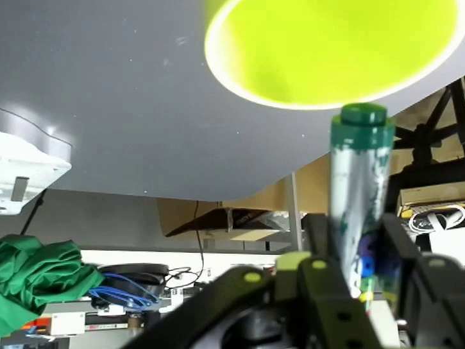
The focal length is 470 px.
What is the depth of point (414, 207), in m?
2.204
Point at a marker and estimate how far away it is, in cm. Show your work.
Pixel: (359, 178)
Edge pixels: (328, 197), (384, 201)
Apparent span = sqrt((384 - 328)^2 + (201 - 197)^2) = 56 px
Actual span ≈ 1.8 cm
Distance = focal length * actual span / apparent span = 470 * 1.8 / 56 = 15.1 cm
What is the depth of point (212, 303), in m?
0.109
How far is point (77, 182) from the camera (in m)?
0.576
